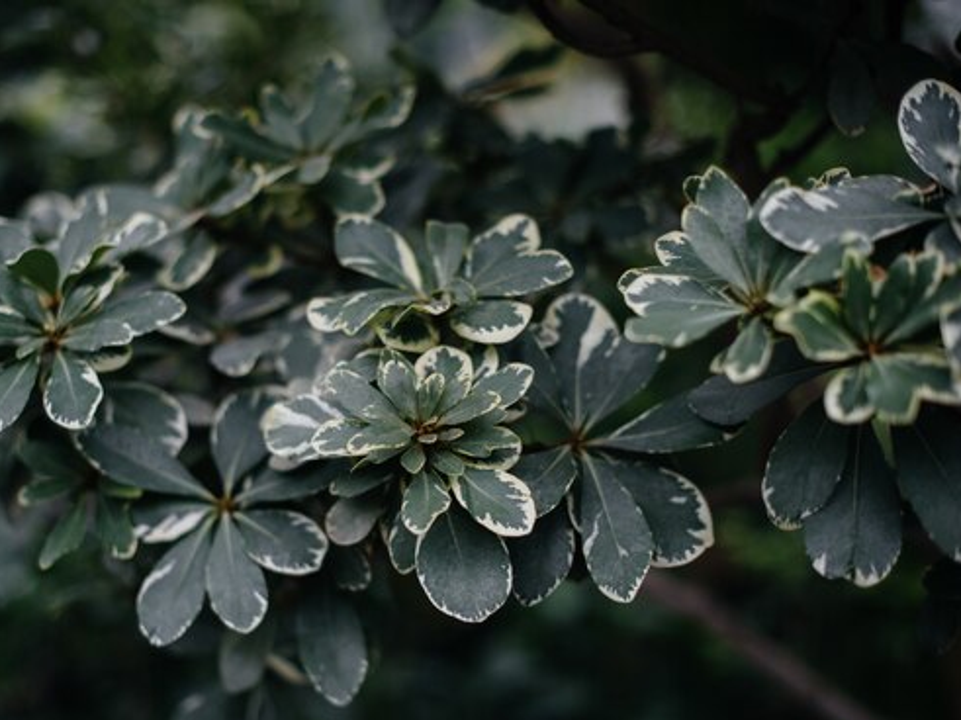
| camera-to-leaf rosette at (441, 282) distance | 22.0 in. |
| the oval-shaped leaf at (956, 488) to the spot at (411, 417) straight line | 7.4 in. |
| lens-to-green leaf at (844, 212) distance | 19.1 in. |
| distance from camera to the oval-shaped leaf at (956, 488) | 18.9 in. |
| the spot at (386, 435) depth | 19.5 in. |
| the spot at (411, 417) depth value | 19.8 in. |
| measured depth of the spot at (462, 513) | 20.3 in. |
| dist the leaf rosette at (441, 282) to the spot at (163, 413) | 4.9 in. |
